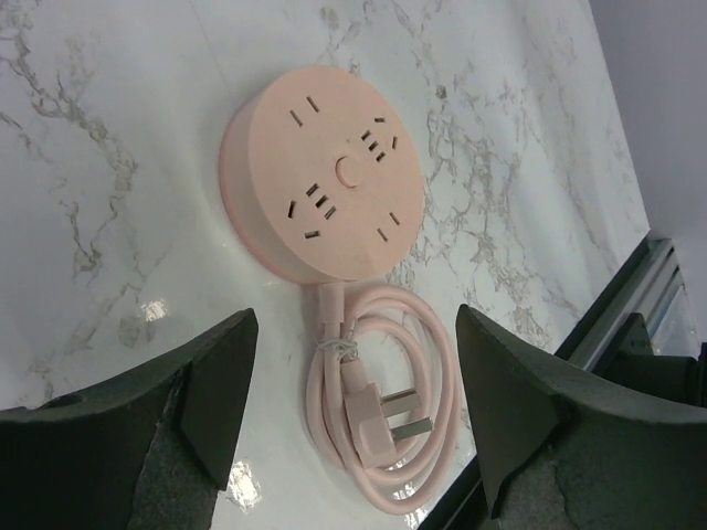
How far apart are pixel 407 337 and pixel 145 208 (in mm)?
146

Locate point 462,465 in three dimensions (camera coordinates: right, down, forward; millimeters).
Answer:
(64, 125, 271)

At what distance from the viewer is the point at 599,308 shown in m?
0.432

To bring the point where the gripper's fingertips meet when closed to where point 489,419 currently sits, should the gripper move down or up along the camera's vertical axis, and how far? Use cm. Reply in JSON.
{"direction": "down", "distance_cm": 2.1}

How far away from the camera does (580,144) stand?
1.463 feet

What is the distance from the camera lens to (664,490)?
0.053m

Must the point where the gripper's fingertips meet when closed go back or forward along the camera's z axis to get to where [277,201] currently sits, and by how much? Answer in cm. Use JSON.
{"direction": "forward", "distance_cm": 2.4}

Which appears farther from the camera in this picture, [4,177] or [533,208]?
[533,208]

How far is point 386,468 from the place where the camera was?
0.227 meters

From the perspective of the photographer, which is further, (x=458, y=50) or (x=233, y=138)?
(x=458, y=50)

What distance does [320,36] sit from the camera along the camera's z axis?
23.6cm

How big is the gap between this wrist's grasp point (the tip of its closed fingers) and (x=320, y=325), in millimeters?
64

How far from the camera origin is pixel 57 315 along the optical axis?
0.146m

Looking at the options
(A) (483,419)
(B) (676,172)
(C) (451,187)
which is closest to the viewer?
(A) (483,419)

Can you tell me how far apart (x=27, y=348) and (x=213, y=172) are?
0.310 feet

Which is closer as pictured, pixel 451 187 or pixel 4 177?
pixel 4 177

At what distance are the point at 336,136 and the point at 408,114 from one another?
0.317 ft

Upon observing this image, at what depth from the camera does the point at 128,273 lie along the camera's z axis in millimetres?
162

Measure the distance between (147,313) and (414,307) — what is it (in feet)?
0.453

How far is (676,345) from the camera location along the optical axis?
566mm

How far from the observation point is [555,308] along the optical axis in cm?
37.2

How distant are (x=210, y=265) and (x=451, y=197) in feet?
0.572

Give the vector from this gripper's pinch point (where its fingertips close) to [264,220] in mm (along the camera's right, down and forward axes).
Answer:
(-36, -37, 22)

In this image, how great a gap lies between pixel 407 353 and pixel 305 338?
70mm

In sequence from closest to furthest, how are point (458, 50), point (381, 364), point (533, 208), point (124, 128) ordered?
1. point (124, 128)
2. point (381, 364)
3. point (458, 50)
4. point (533, 208)

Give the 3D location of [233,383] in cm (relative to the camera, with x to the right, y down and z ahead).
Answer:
(-3.6, 3.4, 12.4)

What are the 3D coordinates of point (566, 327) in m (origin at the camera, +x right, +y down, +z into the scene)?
(0.182, 0.054, 0.380)
